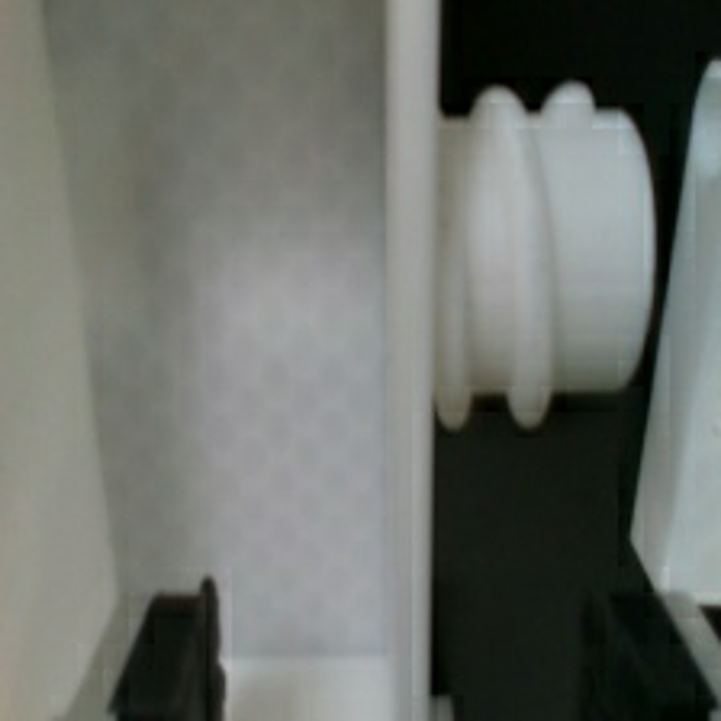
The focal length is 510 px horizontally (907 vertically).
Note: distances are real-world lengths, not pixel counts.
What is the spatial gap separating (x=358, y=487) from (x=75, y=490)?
5.4cm

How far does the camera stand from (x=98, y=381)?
10.2 cm

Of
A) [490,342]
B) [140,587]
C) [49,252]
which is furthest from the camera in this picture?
[140,587]

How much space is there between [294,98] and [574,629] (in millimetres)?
89

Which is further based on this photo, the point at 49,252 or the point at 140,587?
the point at 140,587

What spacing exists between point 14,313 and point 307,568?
60mm

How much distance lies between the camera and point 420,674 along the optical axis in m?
0.061

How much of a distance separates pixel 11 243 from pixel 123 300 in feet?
0.069

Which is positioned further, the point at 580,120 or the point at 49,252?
the point at 49,252

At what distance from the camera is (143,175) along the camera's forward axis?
0.311 feet

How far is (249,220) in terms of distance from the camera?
0.315 ft

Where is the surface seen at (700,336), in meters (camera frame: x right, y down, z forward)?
(0.059, -0.002, 0.089)

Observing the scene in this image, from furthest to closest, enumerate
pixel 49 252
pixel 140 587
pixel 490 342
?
pixel 140 587
pixel 49 252
pixel 490 342

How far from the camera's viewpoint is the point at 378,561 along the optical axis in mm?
111

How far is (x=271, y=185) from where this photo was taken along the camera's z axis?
95 mm

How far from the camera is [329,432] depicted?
4.12 inches

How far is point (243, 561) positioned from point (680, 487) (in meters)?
0.087

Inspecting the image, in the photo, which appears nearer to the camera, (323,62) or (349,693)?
(323,62)

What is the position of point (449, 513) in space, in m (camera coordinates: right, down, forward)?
(0.018, 0.019, 0.109)

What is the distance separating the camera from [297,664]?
0.115 metres

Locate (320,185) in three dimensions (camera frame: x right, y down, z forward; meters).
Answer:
(-0.008, -0.018, 0.095)

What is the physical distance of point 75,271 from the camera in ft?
0.320

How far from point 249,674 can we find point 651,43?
107mm
